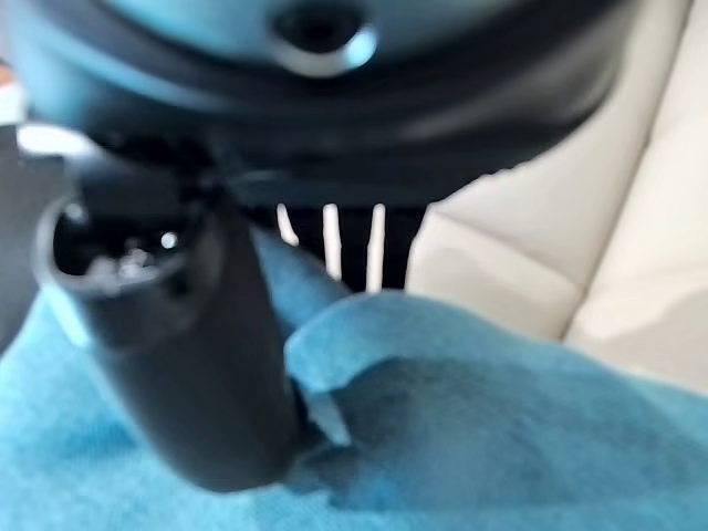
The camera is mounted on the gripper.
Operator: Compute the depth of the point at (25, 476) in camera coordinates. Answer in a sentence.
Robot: The picture puts the point at (25, 476) at a depth of 9.4 centimeters.
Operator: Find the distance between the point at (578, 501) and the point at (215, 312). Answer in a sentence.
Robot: The direct distance between the point at (578, 501) and the point at (215, 312) works out to 9.7 centimeters.
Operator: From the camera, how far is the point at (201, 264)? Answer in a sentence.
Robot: The camera is separated from the point at (201, 264) by 6.2 centimeters.
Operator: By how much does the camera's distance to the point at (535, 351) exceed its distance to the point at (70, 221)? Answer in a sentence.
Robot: Relative to the point at (70, 221), the point at (535, 351) is further back by 3.8 centimeters.
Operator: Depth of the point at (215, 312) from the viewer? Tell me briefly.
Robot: The depth of the point at (215, 312) is 6.5 centimeters.
